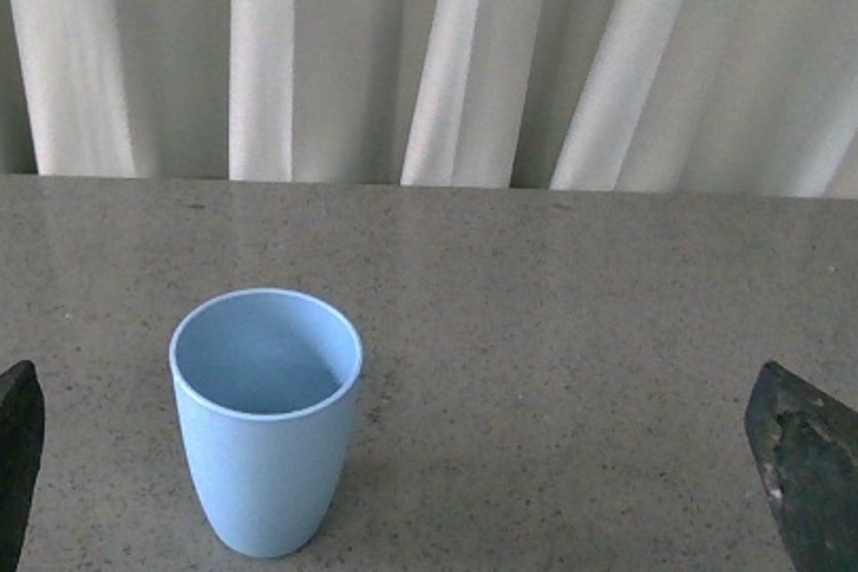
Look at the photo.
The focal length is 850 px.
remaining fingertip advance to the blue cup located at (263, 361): 22.7 cm
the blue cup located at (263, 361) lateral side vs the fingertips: left
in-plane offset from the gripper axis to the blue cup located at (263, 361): left by 2.9 cm, down by 18.3 cm
